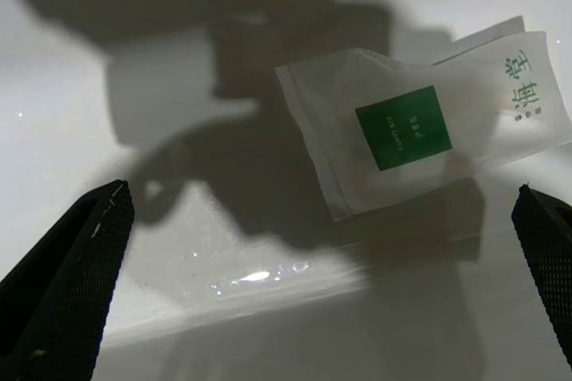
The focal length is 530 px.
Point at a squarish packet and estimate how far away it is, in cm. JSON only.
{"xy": [424, 126], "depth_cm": 18.6}
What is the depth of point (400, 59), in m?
0.193
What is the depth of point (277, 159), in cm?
20.6
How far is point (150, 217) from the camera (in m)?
0.212
